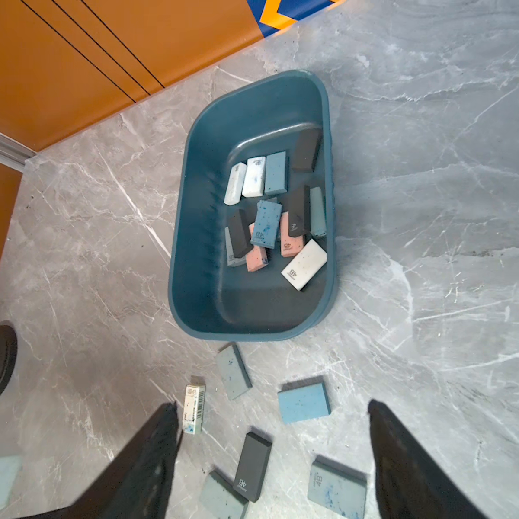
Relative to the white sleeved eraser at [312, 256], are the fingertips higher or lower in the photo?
lower
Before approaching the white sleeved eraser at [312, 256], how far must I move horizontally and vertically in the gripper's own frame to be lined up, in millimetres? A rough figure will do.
36 mm to the right and 40 mm down
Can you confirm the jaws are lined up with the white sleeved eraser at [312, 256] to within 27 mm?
no
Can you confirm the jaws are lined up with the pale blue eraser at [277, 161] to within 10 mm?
no
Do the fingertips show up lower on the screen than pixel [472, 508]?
no
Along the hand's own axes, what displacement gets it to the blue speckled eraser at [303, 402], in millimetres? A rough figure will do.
26 mm to the right, 139 mm down and 114 mm forward
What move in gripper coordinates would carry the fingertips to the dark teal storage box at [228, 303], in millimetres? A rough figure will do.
51 mm to the left, 103 mm down and 203 mm forward
